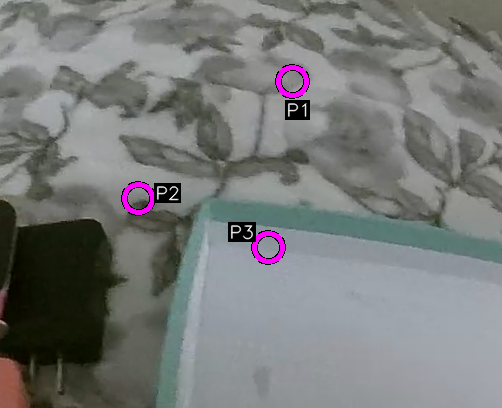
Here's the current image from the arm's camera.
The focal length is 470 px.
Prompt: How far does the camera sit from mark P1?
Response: 288 mm

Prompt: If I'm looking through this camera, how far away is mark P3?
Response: 207 mm

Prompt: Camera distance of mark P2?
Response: 225 mm

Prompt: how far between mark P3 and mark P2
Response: 68 mm

